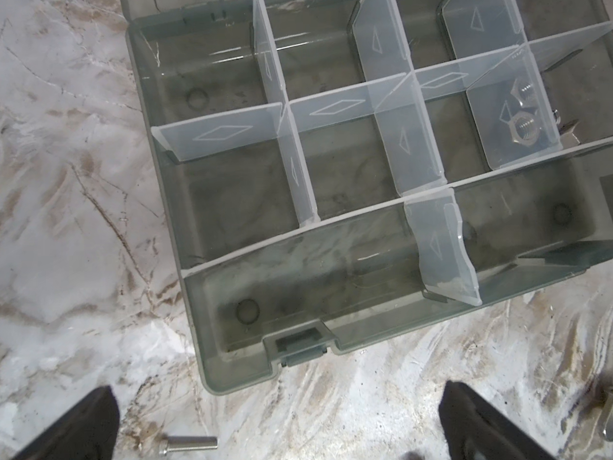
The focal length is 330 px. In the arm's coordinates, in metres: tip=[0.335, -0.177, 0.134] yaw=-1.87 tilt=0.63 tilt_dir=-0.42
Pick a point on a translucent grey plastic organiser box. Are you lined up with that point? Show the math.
Translucent grey plastic organiser box: pixel (219, 195)
Spot straight below the gripper: (264, 333)
Gap right in the picture ~ -0.030 m
Gap up in the picture ~ 0.085 m
Picture right, in the arm's axes = (cos(yaw), sin(yaw)) = (cos(-1.87), sin(-1.87)) = (-0.295, -0.956)
Picture up, in the arm's axes = (-sin(yaw), cos(yaw)) = (0.956, -0.295)
Move = gap right * picture right + gap up * picture up = -0.030 * (-0.295, -0.956) + 0.085 * (0.956, -0.295) = (0.090, 0.004) m
New position = tip + move = (0.335, -0.177) + (0.090, 0.004) = (0.425, -0.173) m
Length of the move = sqrt(0.090**2 + 0.004**2) = 0.090 m
Lined up (within 0.02 m)? 0.090 >= 0.02, so no
